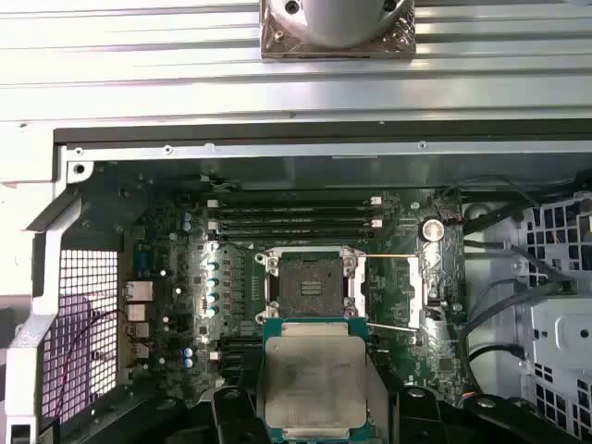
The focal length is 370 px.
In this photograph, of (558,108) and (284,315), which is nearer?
(284,315)

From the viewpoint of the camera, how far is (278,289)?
33.6 centimetres

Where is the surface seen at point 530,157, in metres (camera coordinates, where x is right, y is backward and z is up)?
(0.156, -0.239, 0.045)

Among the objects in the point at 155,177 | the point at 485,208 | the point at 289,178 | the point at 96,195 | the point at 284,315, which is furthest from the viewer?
the point at 485,208

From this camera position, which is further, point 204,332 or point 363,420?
point 204,332

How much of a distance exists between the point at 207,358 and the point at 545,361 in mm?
268

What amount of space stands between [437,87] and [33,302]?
0.390 metres

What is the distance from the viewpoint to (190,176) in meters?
0.295

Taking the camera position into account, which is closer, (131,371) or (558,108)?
(131,371)

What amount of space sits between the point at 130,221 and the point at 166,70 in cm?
18.3

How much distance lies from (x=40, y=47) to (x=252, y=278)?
1.089 ft

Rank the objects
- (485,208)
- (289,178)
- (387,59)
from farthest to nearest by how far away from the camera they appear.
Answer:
(387,59) → (485,208) → (289,178)

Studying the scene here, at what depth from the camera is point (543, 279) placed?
1.053 ft

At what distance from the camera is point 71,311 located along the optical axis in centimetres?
24.4

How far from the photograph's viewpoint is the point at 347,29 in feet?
1.127

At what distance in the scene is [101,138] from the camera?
200mm

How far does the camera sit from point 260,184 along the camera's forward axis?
0.343 m

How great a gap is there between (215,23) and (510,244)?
0.373 m

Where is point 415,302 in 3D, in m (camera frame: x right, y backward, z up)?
(0.112, -0.336, -0.070)

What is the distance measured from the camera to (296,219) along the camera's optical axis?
1.125 feet

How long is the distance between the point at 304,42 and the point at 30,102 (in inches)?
11.48

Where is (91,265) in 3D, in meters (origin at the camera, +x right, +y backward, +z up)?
(-0.150, -0.269, -0.029)

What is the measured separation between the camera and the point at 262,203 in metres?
0.345
